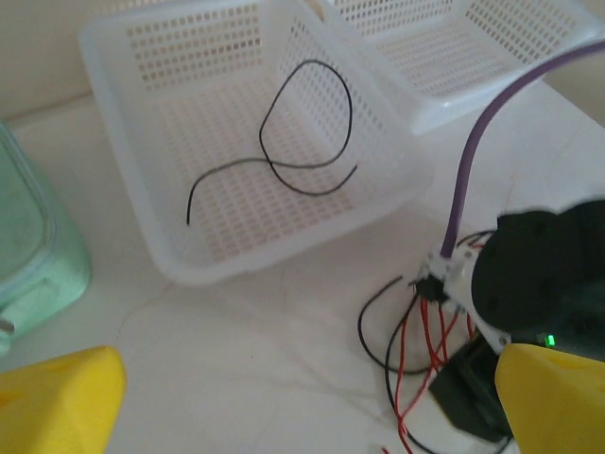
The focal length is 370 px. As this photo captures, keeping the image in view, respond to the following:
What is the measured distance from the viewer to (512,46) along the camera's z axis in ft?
1.95

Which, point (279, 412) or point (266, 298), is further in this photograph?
point (266, 298)

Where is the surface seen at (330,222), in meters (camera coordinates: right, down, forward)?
(0.023, -0.003, 0.309)

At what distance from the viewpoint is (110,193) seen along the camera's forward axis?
1.375 feet

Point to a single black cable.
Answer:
[304,141]

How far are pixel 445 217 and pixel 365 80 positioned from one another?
0.19m

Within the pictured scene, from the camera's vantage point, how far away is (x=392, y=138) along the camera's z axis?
37.6 cm

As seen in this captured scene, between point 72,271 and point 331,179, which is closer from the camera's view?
point 72,271

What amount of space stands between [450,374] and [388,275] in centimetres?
15.7

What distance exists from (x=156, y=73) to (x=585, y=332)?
500 millimetres

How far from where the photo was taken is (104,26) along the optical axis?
407 millimetres

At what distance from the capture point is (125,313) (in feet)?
1.17

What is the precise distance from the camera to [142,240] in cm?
39.5

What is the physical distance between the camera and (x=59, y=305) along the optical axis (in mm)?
341

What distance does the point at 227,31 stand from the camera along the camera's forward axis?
0.48 meters

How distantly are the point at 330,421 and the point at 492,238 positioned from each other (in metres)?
0.23

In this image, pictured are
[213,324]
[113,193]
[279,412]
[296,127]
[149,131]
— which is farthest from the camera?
[296,127]

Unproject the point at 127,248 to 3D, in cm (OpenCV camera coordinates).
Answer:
(-18.5, 2.3, 38.9)
